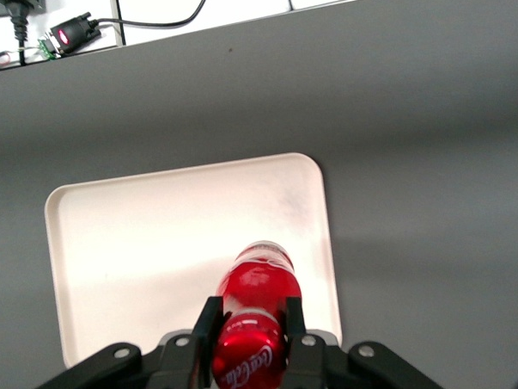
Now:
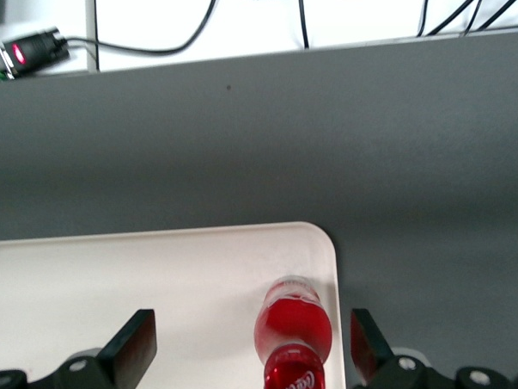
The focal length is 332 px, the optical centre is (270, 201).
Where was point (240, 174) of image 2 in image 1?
[244, 120]
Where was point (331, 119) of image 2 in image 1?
[314, 69]
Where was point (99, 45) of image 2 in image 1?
[123, 23]
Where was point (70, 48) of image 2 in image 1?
[101, 28]
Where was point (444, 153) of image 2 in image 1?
[408, 90]
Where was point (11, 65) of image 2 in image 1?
[58, 47]
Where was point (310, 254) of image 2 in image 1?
[303, 178]
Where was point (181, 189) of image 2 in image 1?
[200, 135]
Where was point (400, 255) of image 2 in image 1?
[373, 174]
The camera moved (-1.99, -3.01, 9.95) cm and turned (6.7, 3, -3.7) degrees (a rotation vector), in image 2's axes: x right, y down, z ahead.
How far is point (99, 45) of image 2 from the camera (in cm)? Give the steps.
In image 1: (123, 23)
Lens distortion: small
Without the rotation = (123, 23) rotated by (-6.7, -3, 3.7) degrees = (121, 58)
Shift in x = 121 − 99 = 22 px
Pixels from centre = 121 − 270 = -149 px
Depth = (focal length × move right − pixels from centre × move ahead) ÷ shift = (332 × (-1.99) − (-149) × 9.95) ÷ 22 = (-660.68 − (-1482.55)) ÷ 22 = 821.87 ÷ 22 = 37.4 cm
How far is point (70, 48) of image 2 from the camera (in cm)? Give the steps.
In image 1: (101, 28)
Lens distortion: small
Without the rotation = (101, 28) rotated by (-6.7, -3, 3.7) degrees = (99, 60)
Shift in x = 99 − 70 = 29 px
Pixels from centre = 99 − 270 = -171 px
Depth = (focal length × move right − pixels from centre × move ahead) ÷ shift = (332 × (-1.99) − (-171) × 9.95) ÷ 29 = (-660.68 − (-1701.45)) ÷ 29 = 1040.77 ÷ 29 = 35.9 cm
